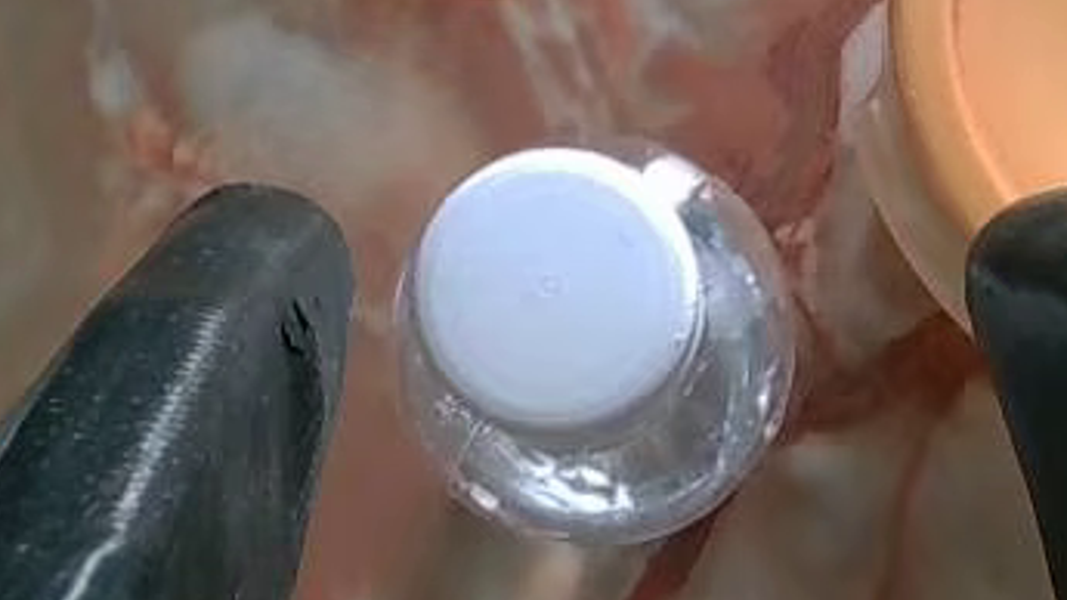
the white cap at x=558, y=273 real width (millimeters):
27
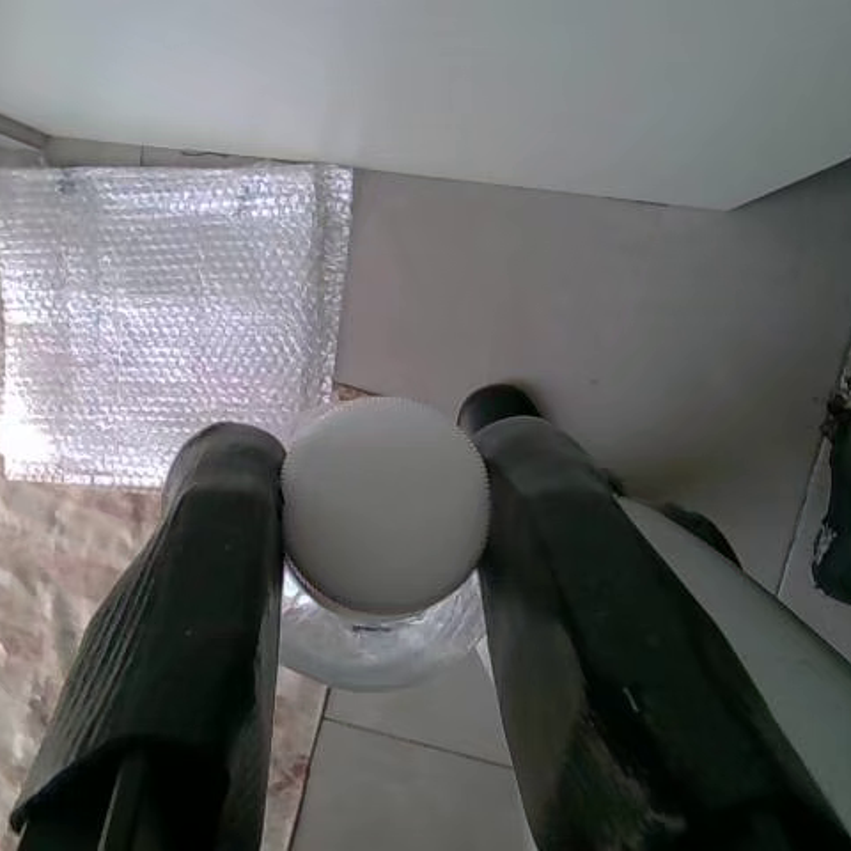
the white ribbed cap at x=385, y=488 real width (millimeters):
25
